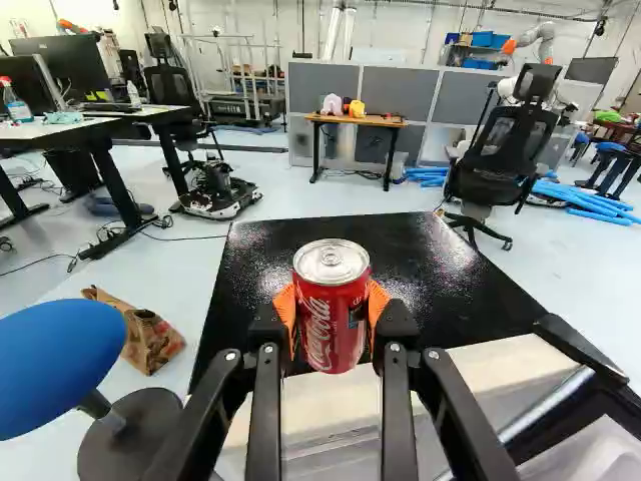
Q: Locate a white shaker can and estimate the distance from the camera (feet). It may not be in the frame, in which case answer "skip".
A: skip
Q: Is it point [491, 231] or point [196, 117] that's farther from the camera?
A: Point [196, 117] is farther.
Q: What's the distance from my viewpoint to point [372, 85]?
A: It's roughly 8.6 feet from the lens.
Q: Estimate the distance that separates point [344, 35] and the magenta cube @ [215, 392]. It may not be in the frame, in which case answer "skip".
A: skip
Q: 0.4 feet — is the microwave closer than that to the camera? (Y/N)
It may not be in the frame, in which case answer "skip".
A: skip
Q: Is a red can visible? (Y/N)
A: Y
